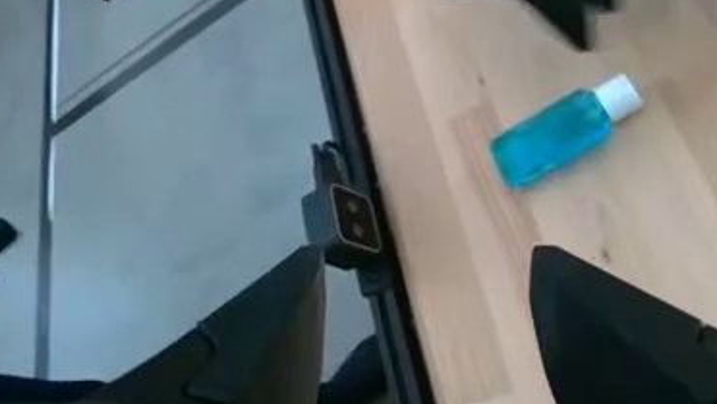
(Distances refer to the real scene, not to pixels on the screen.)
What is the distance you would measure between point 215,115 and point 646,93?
5.480ft

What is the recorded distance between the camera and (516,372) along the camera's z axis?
1.183 ft

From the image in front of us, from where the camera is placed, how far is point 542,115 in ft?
1.242

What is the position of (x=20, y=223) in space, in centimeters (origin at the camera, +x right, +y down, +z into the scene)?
(-124.3, 7.6, 233.9)

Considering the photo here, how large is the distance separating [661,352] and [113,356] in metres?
1.977

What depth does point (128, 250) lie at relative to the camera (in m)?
1.950

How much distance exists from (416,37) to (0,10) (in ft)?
10.400

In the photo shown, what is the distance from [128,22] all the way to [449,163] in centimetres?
221.4

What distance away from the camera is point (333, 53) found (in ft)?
1.660

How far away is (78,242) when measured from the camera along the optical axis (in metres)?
2.110

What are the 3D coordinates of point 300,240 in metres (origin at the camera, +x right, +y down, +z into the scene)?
(-0.144, 0.095, 1.585)

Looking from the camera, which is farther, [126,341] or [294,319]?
[126,341]

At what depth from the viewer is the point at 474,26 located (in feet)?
1.444

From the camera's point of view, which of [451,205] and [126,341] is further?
[126,341]

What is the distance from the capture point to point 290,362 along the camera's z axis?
78 mm

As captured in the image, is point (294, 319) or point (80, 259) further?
point (80, 259)

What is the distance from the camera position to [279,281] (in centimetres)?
8.8

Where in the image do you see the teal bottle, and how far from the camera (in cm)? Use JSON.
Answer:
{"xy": [563, 132], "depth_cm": 36.7}
